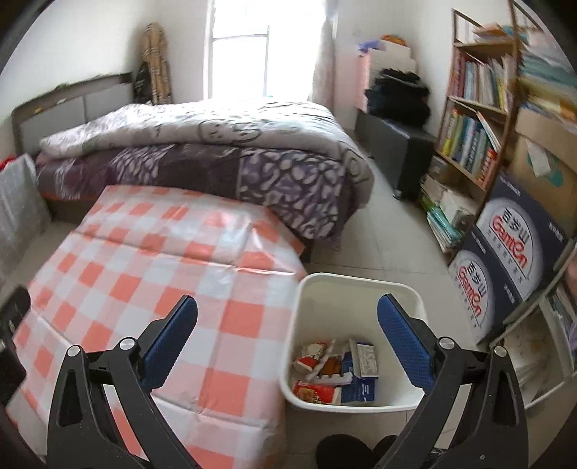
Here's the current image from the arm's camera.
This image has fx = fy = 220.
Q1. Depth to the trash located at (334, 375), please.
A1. 38.9 cm

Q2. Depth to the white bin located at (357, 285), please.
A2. 36.9 cm

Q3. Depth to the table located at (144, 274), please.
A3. 33.8 cm

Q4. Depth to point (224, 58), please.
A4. 193.0 cm

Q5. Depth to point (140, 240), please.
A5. 39.8 cm

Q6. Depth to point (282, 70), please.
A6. 201.1 cm

